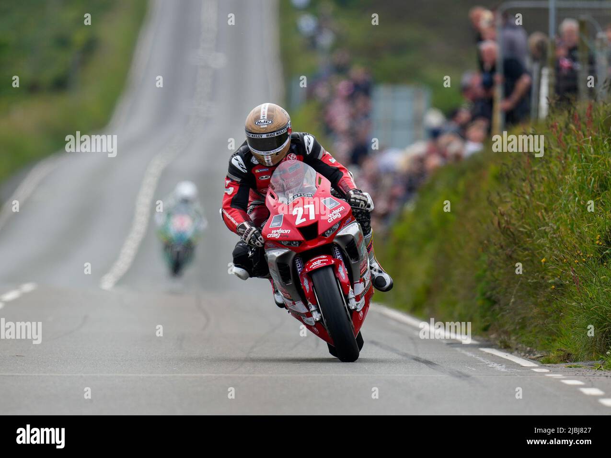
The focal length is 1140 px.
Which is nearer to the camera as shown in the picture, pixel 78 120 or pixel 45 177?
pixel 45 177

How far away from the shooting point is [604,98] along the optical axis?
38.6ft

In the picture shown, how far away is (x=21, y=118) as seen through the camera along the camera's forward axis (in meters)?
52.7

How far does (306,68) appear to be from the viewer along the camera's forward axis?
193 ft

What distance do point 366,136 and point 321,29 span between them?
985 inches

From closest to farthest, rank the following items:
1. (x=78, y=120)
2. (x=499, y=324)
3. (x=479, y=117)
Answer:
1. (x=499, y=324)
2. (x=479, y=117)
3. (x=78, y=120)

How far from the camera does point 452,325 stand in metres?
14.3

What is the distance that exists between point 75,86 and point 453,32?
81.7ft

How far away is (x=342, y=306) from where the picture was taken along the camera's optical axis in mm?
9094

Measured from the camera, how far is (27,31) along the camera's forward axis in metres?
72.5

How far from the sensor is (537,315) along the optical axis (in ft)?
36.2

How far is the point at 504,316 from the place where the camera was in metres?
12.2

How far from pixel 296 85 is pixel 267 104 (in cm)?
4292

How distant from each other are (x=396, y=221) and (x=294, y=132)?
40.3ft

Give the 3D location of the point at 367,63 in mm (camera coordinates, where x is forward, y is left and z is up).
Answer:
(61067, -3346, 8894)

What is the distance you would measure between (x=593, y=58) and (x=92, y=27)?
62.0 metres

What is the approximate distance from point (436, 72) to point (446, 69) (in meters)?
1.86

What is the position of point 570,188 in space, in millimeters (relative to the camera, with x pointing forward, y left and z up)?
(10871, -2533, 387)

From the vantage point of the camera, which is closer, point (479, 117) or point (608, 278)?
point (608, 278)

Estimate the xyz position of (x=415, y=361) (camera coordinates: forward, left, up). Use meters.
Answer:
(9.81, -0.95, -1.15)

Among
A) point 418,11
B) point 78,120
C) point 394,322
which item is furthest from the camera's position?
point 418,11

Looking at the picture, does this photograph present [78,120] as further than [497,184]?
Yes

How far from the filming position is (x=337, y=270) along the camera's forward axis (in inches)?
371
